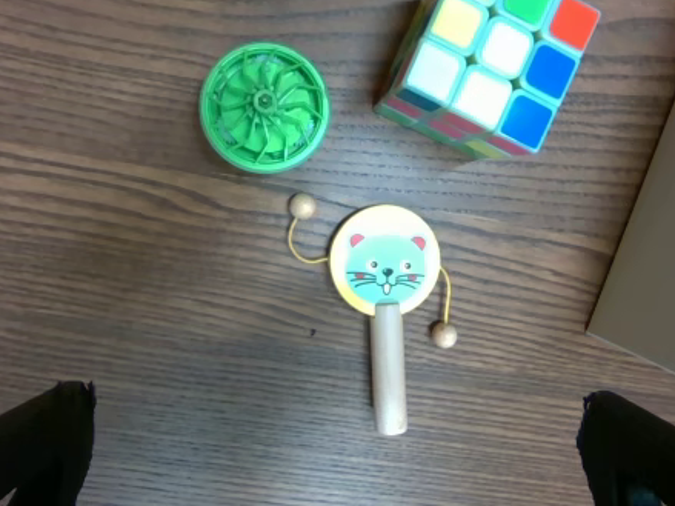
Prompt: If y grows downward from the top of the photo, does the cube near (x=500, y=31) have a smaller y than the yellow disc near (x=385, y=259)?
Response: yes

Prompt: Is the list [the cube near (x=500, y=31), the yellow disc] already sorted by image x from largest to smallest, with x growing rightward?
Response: yes

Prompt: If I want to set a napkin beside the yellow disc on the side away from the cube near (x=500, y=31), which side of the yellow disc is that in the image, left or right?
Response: left

